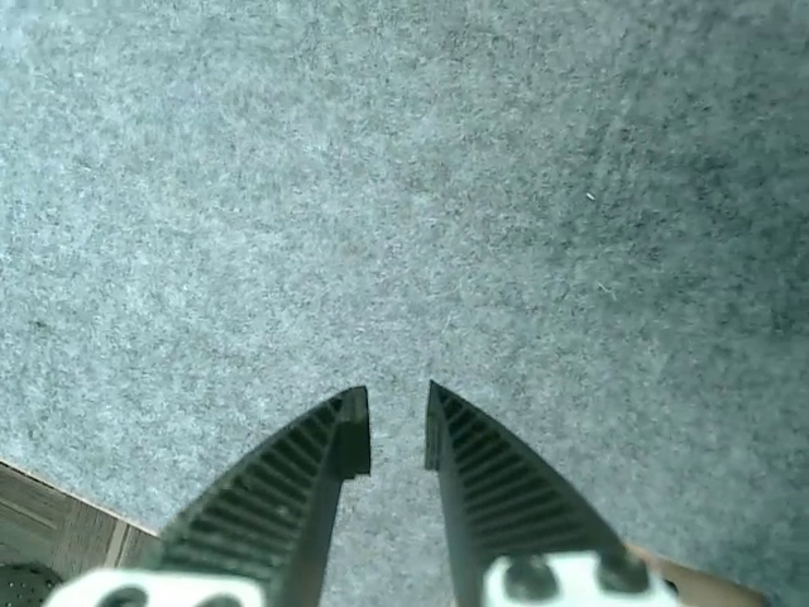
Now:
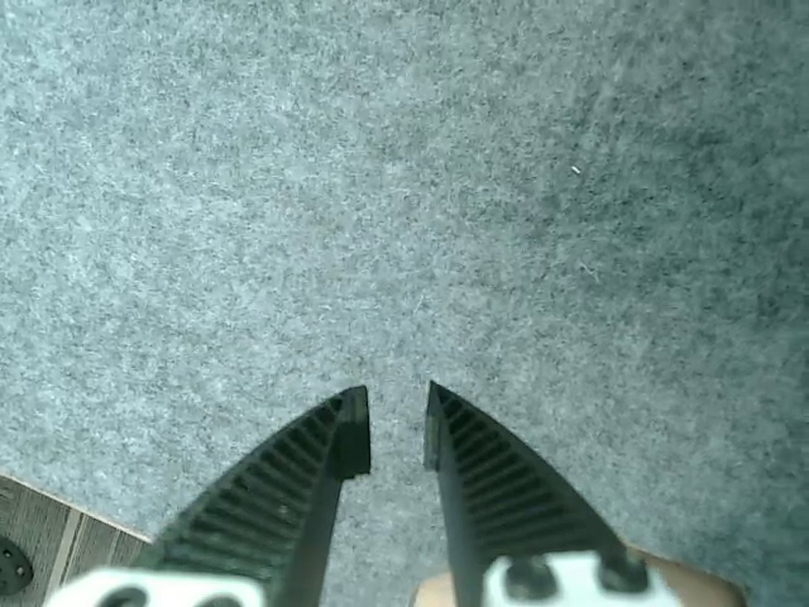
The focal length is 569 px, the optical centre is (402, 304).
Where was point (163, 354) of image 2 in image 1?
[211, 376]
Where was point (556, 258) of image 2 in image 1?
[575, 279]
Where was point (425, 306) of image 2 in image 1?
[452, 326]
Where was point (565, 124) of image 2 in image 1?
[579, 155]
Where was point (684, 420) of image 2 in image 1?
[706, 432]
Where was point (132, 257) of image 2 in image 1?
[184, 287]
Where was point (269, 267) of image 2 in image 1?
[308, 293]
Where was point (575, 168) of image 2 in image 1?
[590, 195]
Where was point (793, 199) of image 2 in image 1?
[800, 217]
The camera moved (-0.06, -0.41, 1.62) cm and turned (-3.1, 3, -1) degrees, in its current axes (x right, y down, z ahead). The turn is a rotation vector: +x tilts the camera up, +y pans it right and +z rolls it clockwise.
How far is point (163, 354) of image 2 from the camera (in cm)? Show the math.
In image 1: (211, 376)
Lens distortion: small
Corrected for the turn = (211, 376) rotated by (3.1, -3, 1) degrees = (177, 342)
Parallax in x = 177 − 163 = 14 px
Pixels from centre = 177 − 402 = -225 px
Depth = (focal length × move right − pixels from centre × move ahead) ÷ parallax = (569 × (-0.06) − (-225) × 1.62) ÷ 14 = (-34.14 − (-364.5)) ÷ 14 = 330.36 ÷ 14 = 23.6 cm
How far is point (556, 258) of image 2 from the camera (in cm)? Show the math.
In image 1: (575, 279)
Lens distortion: small
Corrected for the turn = (575, 279) rotated by (3.1, -3, 1) degrees = (544, 251)
Parallax in x = 544 − 556 = -12 px
Pixels from centre = 544 − 402 = 142 px
Depth = (focal length × move right − pixels from centre × move ahead) ÷ parallax = (569 × (-0.06) − 142 × 1.62) ÷ (-12) = (-34.14 − 230.04) ÷ (-12) = -264.18 ÷ (-12) = 22.0 cm
